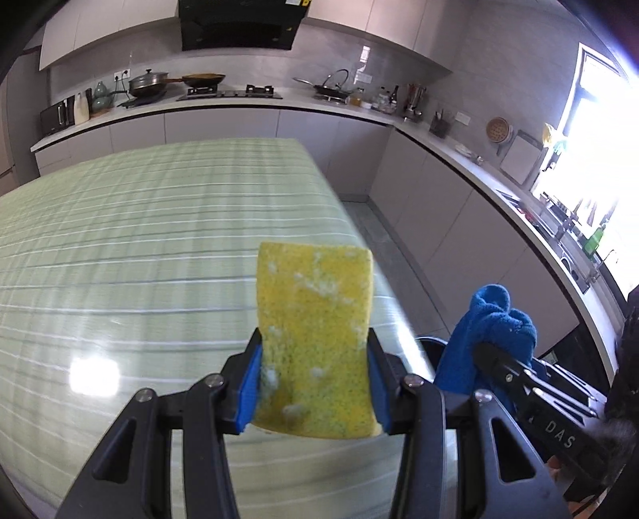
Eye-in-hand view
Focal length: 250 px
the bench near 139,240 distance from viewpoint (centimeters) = 24.1
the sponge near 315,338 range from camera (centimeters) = 10.6
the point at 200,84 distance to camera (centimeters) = 118.0
